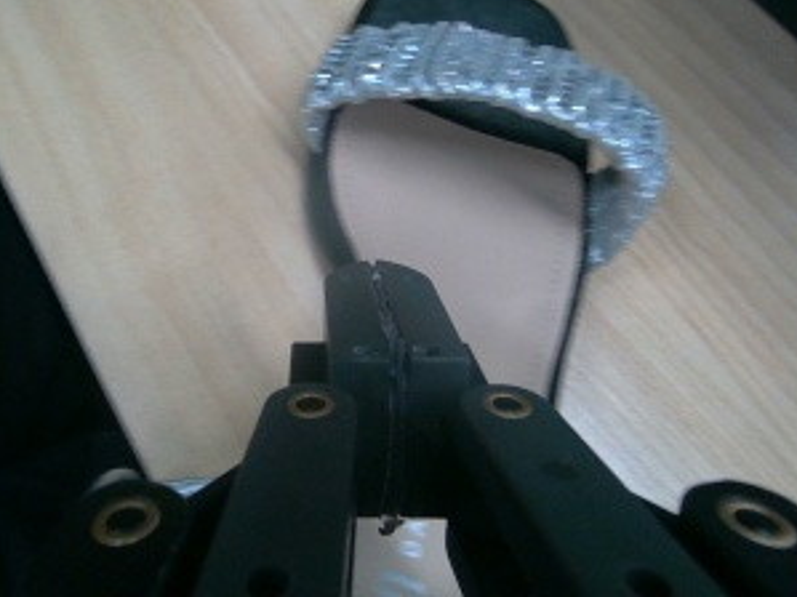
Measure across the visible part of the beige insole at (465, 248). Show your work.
Real span ≈ 7.5 cm
Opposite edges: (336, 205), (573, 285)
Span in the image = √((573 − 336)² + (285 − 205)²) = 250 px
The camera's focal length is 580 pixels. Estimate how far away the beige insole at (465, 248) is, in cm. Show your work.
Distance from the camera = focal length × real span ÷ span in the image = 580 × 7.5 ÷ 250 = 17.4 cm
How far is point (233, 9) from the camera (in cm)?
21.2
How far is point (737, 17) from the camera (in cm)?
21.0
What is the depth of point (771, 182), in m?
0.189
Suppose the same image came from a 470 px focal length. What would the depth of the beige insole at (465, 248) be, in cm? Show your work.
Distance from the camera = focal length × real span ÷ span in the image = 470 × 7.5 ÷ 250 = 14.1 cm
